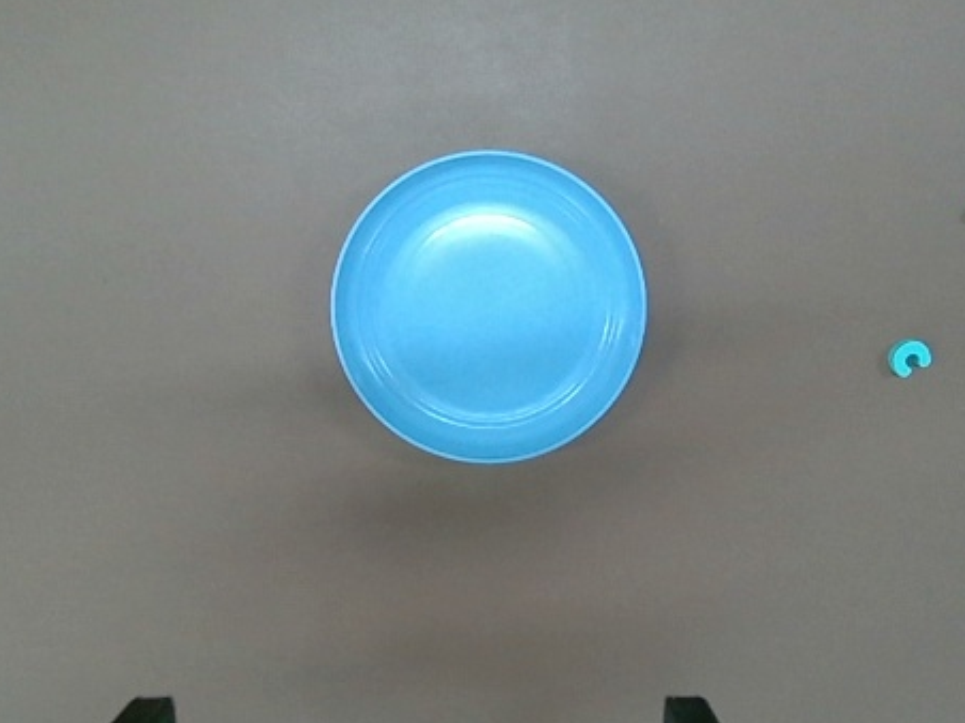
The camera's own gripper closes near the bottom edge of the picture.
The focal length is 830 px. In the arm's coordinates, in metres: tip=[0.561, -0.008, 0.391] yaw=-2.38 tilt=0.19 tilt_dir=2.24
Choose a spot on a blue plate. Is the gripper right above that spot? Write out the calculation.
Blue plate: pixel (489, 297)
Going straight down, the gripper lands at: (467, 334)
Error right in the picture ~ 0.014 m
Error up in the picture ~ 0.024 m
Picture right, in the arm's axes = (cos(yaw), sin(yaw)) = (cos(-2.38), sin(-2.38)) = (-0.724, -0.690)
Picture up, in the arm's axes = (-sin(yaw), cos(yaw)) = (0.690, -0.724)
Move = error right * picture right + error up * picture up = 0.014 * (-0.724, -0.690) + 0.024 * (0.690, -0.724) = (0.006, -0.027) m
New position = tip + move = (0.561, -0.008) + (0.006, -0.027) = (0.567, -0.035) m
Distance to move = sqrt(0.006**2 + (-0.027)**2) = 0.028 m
Lined up (within 0.02 m)? 0.028 >= 0.02, so no
